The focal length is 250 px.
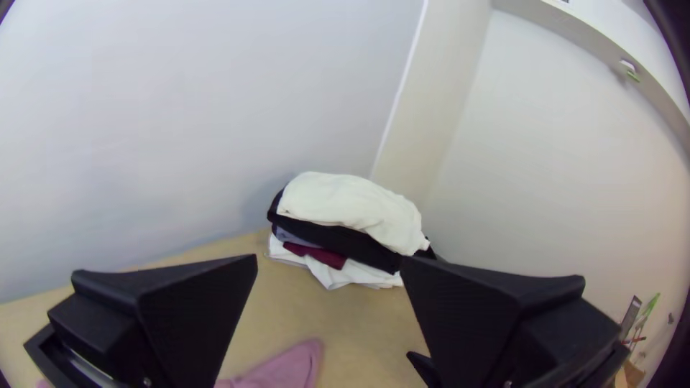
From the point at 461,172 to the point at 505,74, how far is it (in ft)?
2.55

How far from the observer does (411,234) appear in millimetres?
496

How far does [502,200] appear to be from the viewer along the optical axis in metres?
1.35

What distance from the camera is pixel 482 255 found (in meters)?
1.50

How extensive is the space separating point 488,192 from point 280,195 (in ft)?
4.83

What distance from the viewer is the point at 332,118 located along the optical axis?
72.0 centimetres

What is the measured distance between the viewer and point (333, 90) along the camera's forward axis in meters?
0.66

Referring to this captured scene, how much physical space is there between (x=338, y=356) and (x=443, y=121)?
134.3 cm

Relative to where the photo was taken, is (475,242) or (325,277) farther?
(475,242)

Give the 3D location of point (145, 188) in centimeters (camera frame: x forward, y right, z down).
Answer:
(43.5, -39.7, -2.2)

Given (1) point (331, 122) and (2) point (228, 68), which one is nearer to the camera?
(2) point (228, 68)

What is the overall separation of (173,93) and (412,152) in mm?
1117

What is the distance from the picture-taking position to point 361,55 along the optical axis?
64.3 centimetres

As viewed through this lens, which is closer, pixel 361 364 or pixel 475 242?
pixel 361 364

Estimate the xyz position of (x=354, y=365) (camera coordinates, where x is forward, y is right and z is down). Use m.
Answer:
(0.375, 0.049, 0.302)

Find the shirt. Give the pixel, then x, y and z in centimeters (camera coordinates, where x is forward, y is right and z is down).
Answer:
(291,366), at (35.0, -6.2, 28.7)

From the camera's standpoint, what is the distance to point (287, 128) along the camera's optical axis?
2.062ft

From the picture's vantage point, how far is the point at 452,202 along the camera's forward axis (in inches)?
65.46
